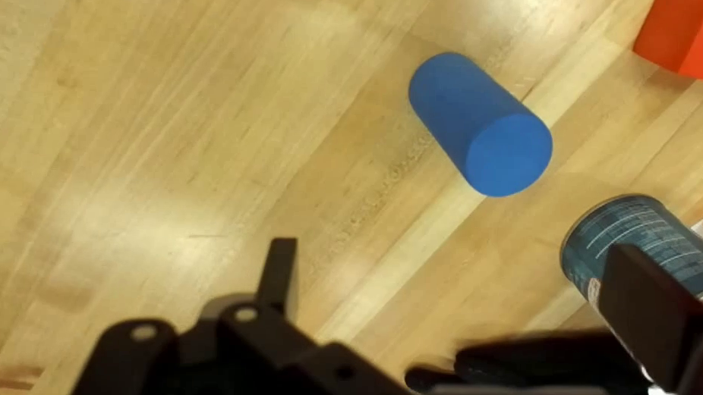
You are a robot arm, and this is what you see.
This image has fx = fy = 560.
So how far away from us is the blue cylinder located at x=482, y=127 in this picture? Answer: roughly 8.5 inches
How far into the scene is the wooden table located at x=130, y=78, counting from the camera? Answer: roughly 10.0 inches
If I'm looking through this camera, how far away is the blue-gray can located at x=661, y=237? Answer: roughly 12.2 inches
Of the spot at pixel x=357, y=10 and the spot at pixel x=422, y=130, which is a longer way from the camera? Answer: the spot at pixel x=422, y=130
